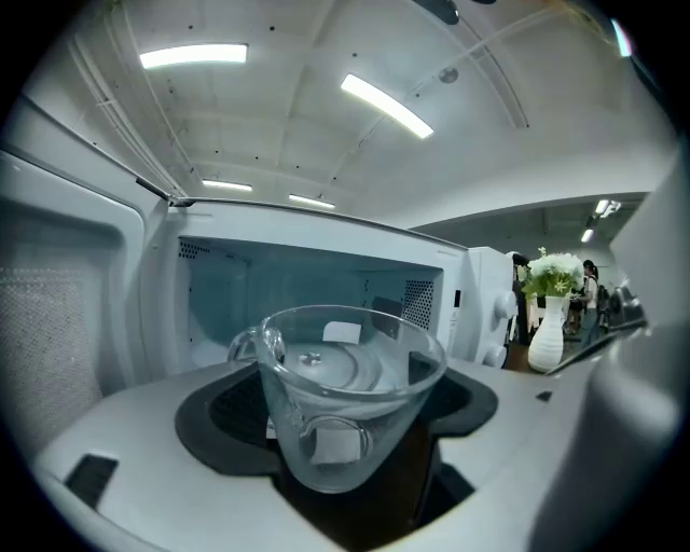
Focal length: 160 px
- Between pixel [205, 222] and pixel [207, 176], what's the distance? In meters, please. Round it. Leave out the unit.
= 5.2
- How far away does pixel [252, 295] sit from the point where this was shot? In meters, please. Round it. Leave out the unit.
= 0.4
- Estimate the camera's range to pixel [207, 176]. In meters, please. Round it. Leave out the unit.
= 3.1
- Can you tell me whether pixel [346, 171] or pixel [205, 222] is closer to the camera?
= pixel [205, 222]
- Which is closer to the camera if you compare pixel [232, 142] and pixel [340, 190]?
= pixel [232, 142]
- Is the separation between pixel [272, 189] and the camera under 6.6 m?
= yes
